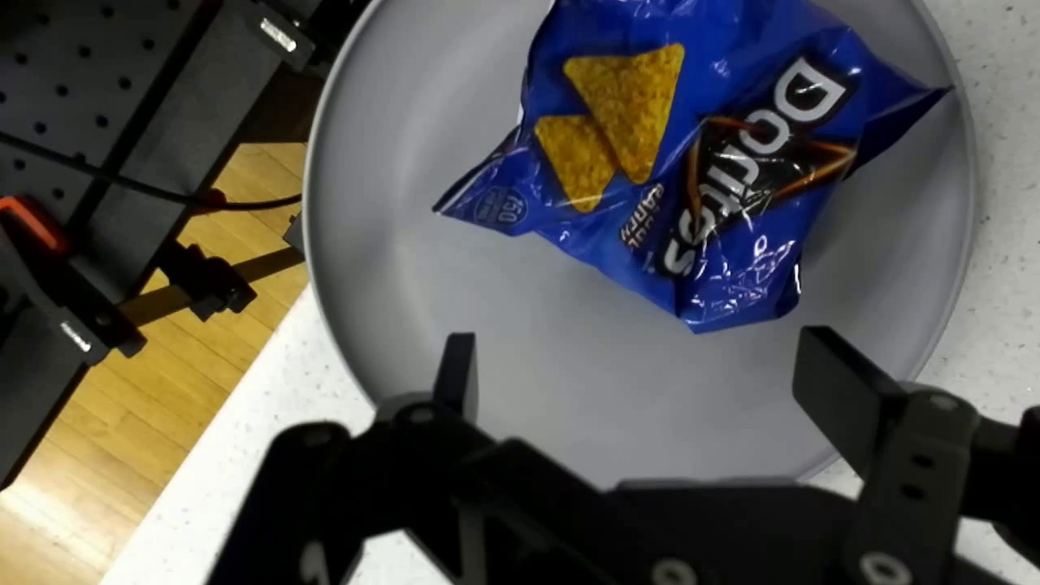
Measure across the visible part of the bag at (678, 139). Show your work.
True size ≈ 11.4 cm
Endpoints: (529, 51), (815, 219)
Size in pixels = √((815 - 529)² + (219 - 51)²) = 332 px
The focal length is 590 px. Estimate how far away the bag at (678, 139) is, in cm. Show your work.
Depth = focal length · true size / size in pixels = 590 · 11.4 / 332 = 20.3 cm
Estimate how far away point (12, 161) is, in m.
0.332
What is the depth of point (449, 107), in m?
0.244
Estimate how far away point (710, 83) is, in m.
0.198
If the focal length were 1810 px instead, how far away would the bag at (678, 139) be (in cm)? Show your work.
Depth = focal length · true size / size in pixels = 1810 · 11.4 / 332 = 62.2 cm
